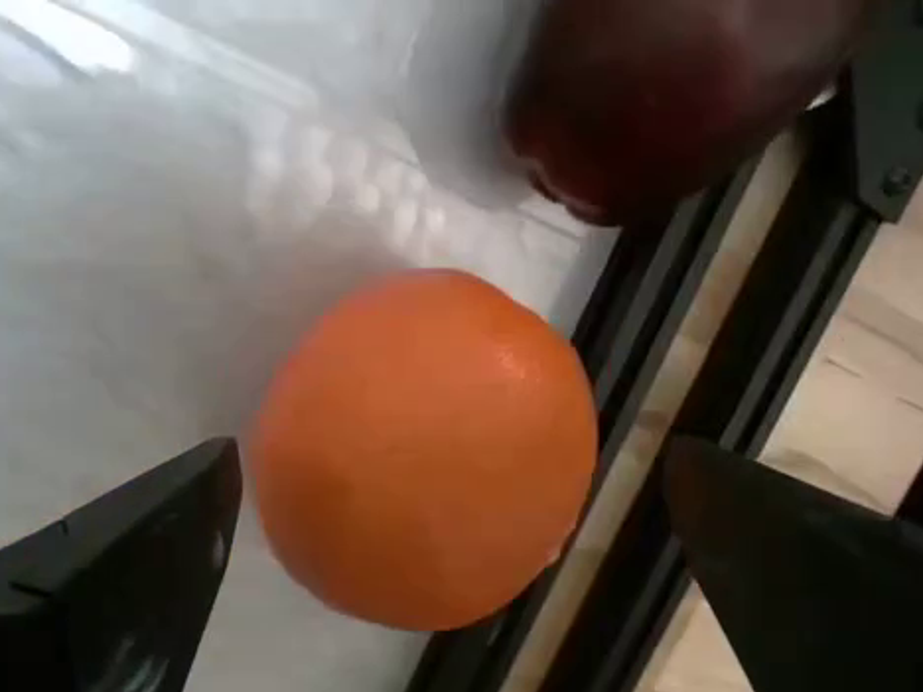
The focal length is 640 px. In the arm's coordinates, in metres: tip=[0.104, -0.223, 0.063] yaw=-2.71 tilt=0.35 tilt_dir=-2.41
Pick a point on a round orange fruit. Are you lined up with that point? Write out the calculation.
Round orange fruit: pixel (426, 448)
Spot straight below the gripper: (404, 427)
Error right in the picture ≈ 0.004 m
Error up in the picture ≈ -0.004 m
Picture right, in the arm's axes = (cos(yaw), sin(yaw)) = (cos(-2.71), sin(-2.71)) = (-0.908, -0.418)
Picture up, in the arm's axes = (-sin(yaw), cos(yaw)) = (0.418, -0.908)
Move = error right * picture right + error up * picture up = 0.004 * (-0.908, -0.418) + (-0.004) * (0.418, -0.908) = (-0.005, 0.002) m
Goal = tip + move = (0.104, -0.223) + (-0.005, 0.002) = (0.099, -0.221) m
Length of the move = sqrt((-0.005)^2 + 0.002^2) = 0.005 m
Lined up (within 0.02 m)? 0.005 < 0.02, so yes
